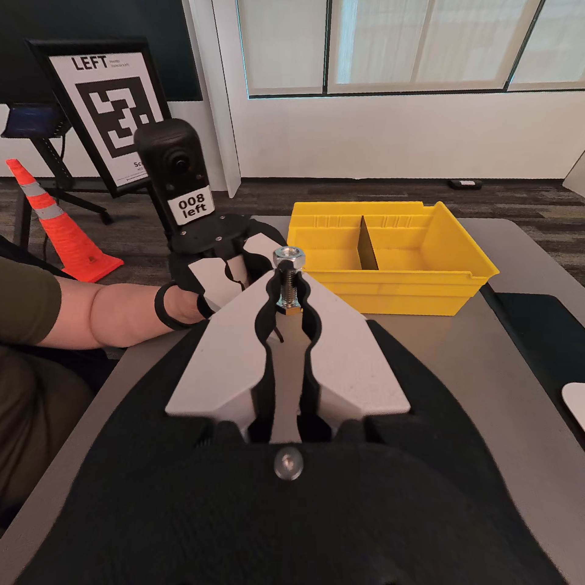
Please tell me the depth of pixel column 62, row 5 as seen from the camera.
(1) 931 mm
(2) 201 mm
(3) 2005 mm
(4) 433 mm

(1)

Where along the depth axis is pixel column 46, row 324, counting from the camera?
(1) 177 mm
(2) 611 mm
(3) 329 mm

(3)

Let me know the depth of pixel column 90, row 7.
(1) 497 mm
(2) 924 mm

(2)

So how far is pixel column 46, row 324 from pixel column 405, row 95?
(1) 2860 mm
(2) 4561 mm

(1)

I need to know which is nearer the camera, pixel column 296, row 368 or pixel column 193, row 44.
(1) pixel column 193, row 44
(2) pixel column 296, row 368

(2)

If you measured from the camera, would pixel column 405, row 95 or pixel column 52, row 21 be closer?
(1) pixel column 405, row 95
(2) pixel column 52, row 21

(2)

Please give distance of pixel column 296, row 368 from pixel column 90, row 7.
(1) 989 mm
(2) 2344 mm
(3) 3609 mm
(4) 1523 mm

(4)

